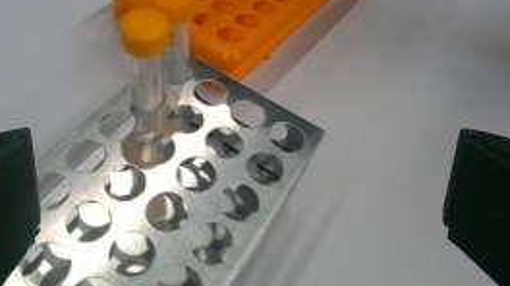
> the orange-capped tube at pixel (143, 39), width
I need it in mm. Just the number.
20
> How far is the orange-capped tube at pixel (143, 39) from me, looking through this camera? I need it in mm. Just the number.
175
> Please report the distance between the lens and the rack at pixel (180, 201). I need it in mm. Just the number.
187
